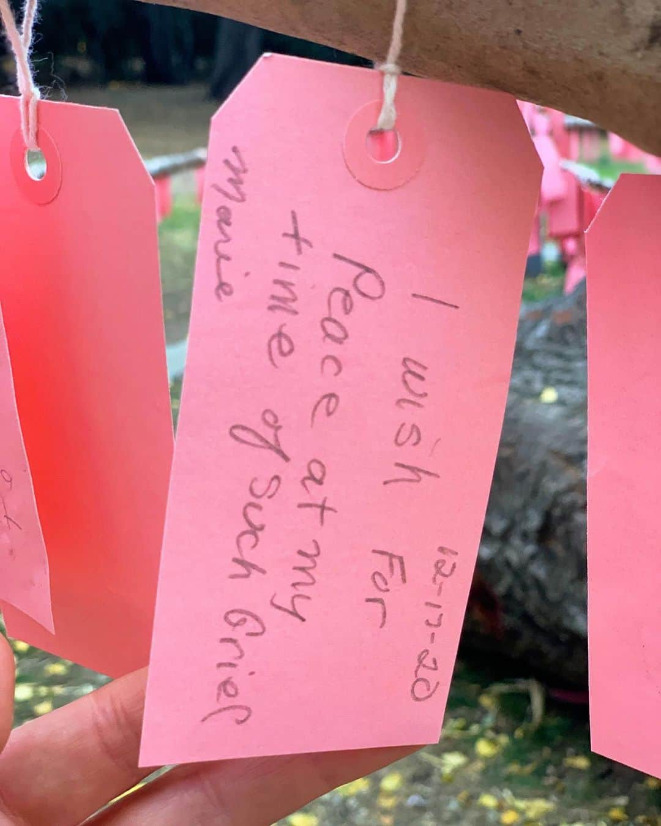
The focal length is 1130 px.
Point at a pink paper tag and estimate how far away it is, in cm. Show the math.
Location: (334, 413)
Endpoints: (280, 750), (404, 81)
Apparent size = sqrt((404 - 280)^2 + (750 - 81)^2) = 680 px
True size ≈ 11.9 cm
Depth = focal length * true size / apparent size = 1130 * 11.9 / 680 = 19.8 cm
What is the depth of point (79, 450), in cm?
21.8
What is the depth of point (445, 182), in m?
0.194
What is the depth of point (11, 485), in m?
0.214
